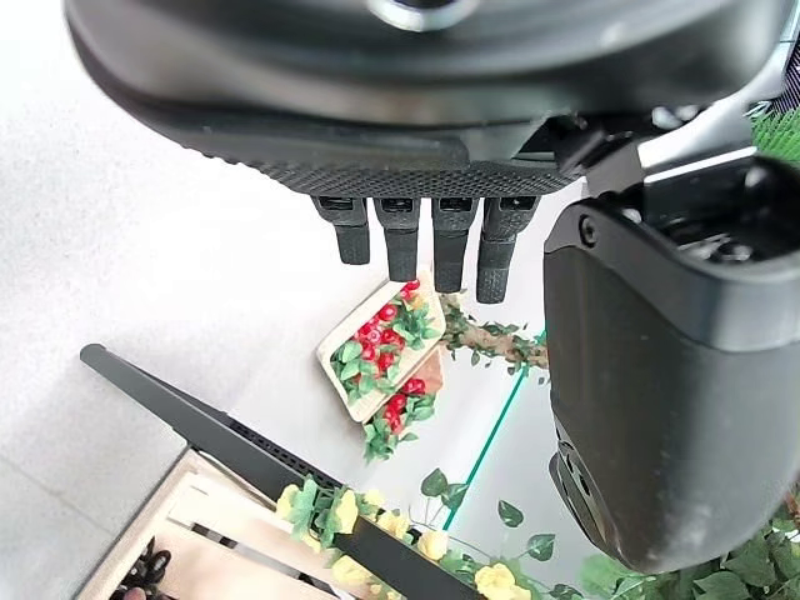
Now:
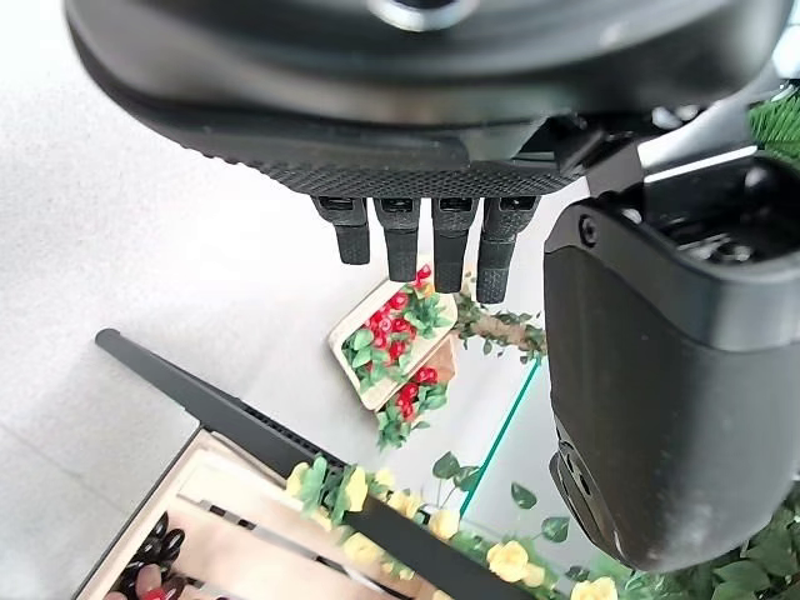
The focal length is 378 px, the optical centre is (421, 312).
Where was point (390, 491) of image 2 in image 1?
[379, 512]
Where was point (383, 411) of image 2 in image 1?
[370, 424]
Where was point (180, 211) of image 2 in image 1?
[169, 226]
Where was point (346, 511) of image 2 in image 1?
[336, 534]
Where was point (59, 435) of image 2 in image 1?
[41, 453]
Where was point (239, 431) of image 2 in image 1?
[229, 453]
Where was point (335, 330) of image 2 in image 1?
[323, 342]
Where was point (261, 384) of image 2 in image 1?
[248, 397]
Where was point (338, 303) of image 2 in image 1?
[326, 315]
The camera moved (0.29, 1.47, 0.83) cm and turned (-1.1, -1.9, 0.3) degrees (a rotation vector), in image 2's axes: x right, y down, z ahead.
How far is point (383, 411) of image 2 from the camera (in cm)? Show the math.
Same point in image 1: (370, 424)
Lens distortion: small
Corrected for the turn = (370, 424) rotated by (1.1, 1.9, -0.3) degrees = (384, 416)
Disparity in y = 416 - 411 = 5 px, too small to triangulate
Depth: about 116.1 cm
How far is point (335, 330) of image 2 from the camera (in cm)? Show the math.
Same point in image 1: (323, 342)
Lens distortion: small
Corrected for the turn = (323, 342) rotated by (1.1, 1.9, -0.3) degrees = (337, 335)
Disparity in y = 335 - 330 = 5 px, too small to triangulate
Depth: about 95.2 cm
